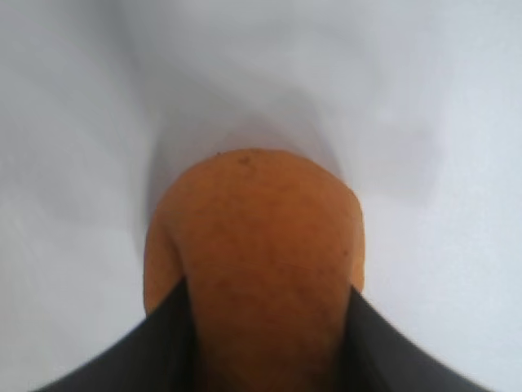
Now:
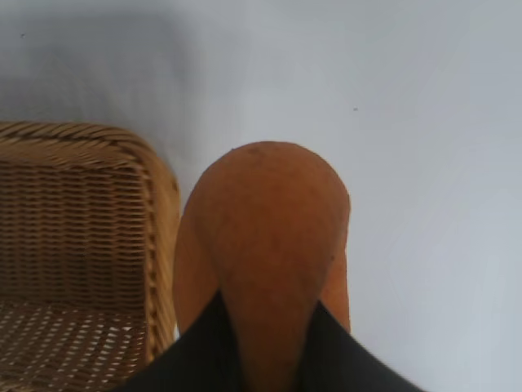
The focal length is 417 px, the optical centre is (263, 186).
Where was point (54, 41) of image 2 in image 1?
out of view
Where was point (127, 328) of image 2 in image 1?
out of view
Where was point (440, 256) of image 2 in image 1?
[488, 190]
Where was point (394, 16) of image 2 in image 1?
out of view
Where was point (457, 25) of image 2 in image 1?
out of view
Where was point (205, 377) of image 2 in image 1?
on the gripper
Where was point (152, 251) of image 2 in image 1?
out of view
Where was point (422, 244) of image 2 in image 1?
[448, 170]
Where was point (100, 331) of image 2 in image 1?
out of view
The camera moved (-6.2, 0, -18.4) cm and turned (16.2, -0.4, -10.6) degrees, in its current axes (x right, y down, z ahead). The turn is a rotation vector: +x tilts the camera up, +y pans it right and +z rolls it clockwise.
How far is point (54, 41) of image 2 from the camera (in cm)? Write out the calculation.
Same point in image 1: out of view, so can't triangulate
Depth by eye ≈ 33.7 cm
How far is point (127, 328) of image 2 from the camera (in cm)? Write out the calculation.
Same point in image 1: out of view, so can't triangulate
Depth by eye ≈ 33.9 cm
